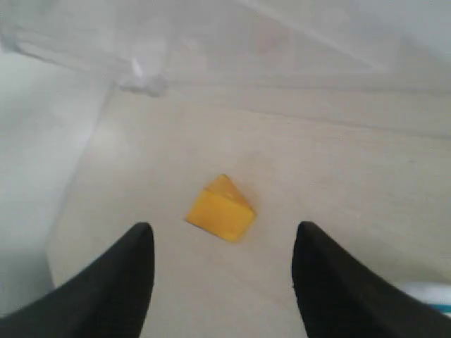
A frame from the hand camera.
If the end effector travels 10 inches straight along where it's pointed, does it stop short of the sponge @ (220, 210)? Answer yes or no.

No

Would moving the gripper 2 inches in its pointing direction leave it still before the bottle @ (431, 292)? Answer yes or no.

No

From the gripper's perspective, how far above or below its aim is the bottle @ (431, 292) (inches)?

Down by 1.9 inches

Tell me the sideways offset of the bottle @ (431, 292) relative to the end effector. Use inches.

Right by 4.0 inches

